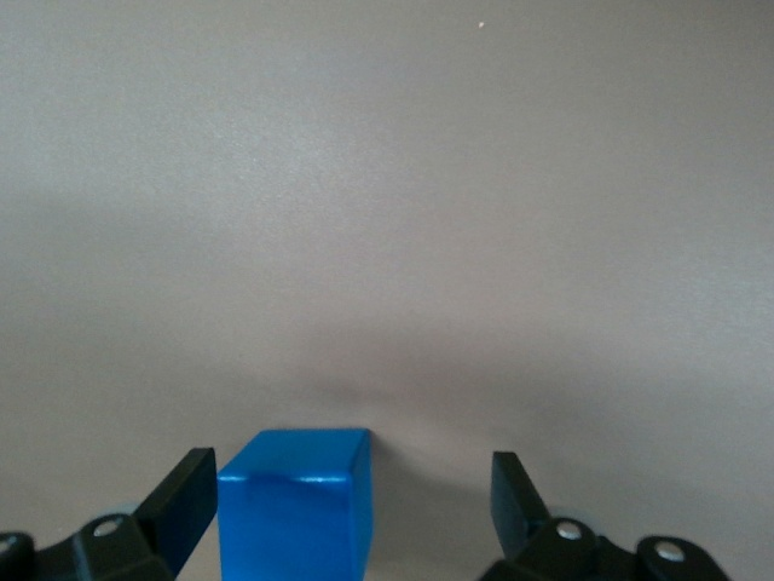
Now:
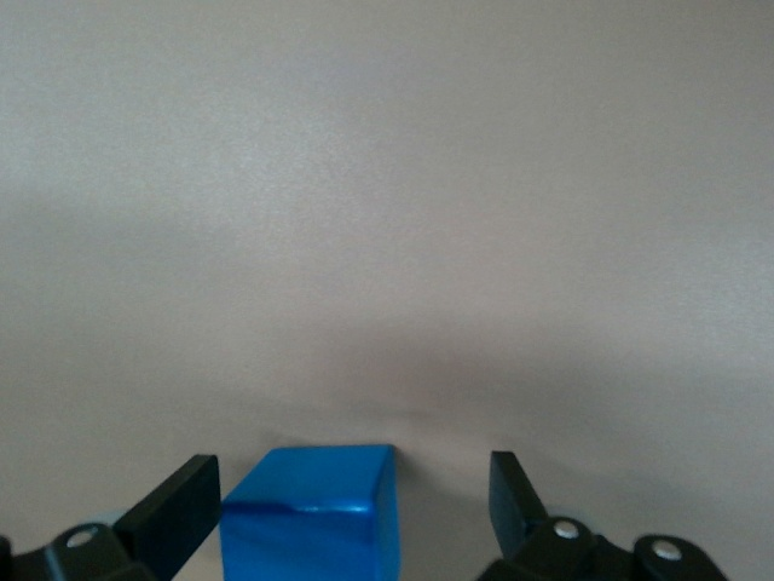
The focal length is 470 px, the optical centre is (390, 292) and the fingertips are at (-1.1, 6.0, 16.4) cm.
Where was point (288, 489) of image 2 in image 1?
[275, 463]
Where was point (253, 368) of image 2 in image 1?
[246, 358]
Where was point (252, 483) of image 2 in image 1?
[243, 458]
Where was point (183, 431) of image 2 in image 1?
[181, 413]
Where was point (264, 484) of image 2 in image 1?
[253, 459]
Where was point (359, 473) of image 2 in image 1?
[338, 452]
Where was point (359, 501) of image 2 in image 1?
[337, 474]
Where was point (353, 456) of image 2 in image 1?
[333, 438]
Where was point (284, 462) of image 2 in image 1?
[272, 442]
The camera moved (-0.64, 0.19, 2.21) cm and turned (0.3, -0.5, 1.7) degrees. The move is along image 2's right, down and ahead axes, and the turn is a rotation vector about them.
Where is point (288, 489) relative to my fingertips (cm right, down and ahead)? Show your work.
In image 1: (275, 463)
Lens distortion: small
Without the rotation = (275, 463) rotated by (-0.3, 0.5, -1.7) degrees = (284, 469)
Shift in y = 469 - 489 = -20 px
Pixels from centre = 469 - 292 = 177 px
Depth = (focal length * move down - pixels from centre * move ahead) / shift = (470 * 0.19 - 177 * 2.21) / (-20) = (89.3 - 391.17) / (-20) = -301.87 / (-20) = 15.1 cm
Right of the camera = (x - centre x) * depth / focal length = (288 - 390) * 15.1 / 470 = -3.3 cm
Down from the camera = (y - centre y) * depth / focal length = (489 - 292) * 15.1 / 470 = 6.3 cm
Offset = (right, down, depth) - fingertips = (-3.3, 6.3, 15.1) - (-1.1, 6.0, 16.4) = (-2.2, 0.3, -1.3) cm
Would closing now pinch that exact spot? maybe
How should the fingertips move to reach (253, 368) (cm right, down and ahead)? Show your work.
In image 1: (246, 358)
Lens distortion: small
Without the rotation = (246, 358) rotated by (-0.3, 0.5, -1.7) degrees = (252, 365)
Shift in y = 365 - 368 = -3 px, too small to triangulate
Estimated depth ~ 18.8 cm
Right of the camera = (x - centre x) * depth / focal length = (253 - 390) * 18.8 / 470 = -5.5 cm
Down from the camera = (y - centre y) * depth / focal length = (368 - 292) * 18.8 / 470 = 3.0 cm
Offset = (right, down, depth) - fingertips = (-5.5, 3.0, 18.8) - (-1.1, 6.0, 16.4) = (-4.4, -3.0, 2.4) cm
Would closing now pinch that exact spot? no
